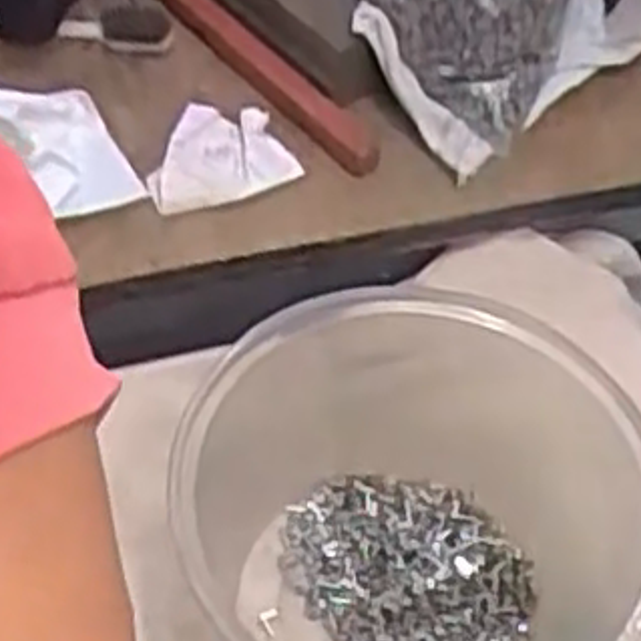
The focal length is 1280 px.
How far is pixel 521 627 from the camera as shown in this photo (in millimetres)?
416

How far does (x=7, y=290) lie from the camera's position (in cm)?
21.0

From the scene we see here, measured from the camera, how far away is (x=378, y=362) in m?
0.460

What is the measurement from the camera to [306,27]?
0.485 m

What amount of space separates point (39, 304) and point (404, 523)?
235mm

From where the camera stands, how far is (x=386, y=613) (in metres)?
0.412

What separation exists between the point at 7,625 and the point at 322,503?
259 mm

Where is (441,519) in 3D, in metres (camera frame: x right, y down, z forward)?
(0.041, 0.068, 0.431)

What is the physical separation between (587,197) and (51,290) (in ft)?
1.004

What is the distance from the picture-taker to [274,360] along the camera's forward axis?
41.7 cm

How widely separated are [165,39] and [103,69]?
2.7 cm

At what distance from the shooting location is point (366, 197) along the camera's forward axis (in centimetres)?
47.5

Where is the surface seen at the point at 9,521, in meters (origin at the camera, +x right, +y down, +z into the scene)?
(-0.047, 0.030, 0.189)

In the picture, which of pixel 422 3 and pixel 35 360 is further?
pixel 422 3

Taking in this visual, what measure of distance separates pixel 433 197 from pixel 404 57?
53 millimetres

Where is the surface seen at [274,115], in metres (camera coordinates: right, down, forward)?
(-0.017, -0.076, 0.492)

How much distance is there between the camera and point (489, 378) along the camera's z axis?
459mm

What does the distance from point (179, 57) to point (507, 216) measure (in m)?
0.142

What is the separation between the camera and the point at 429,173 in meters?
0.483
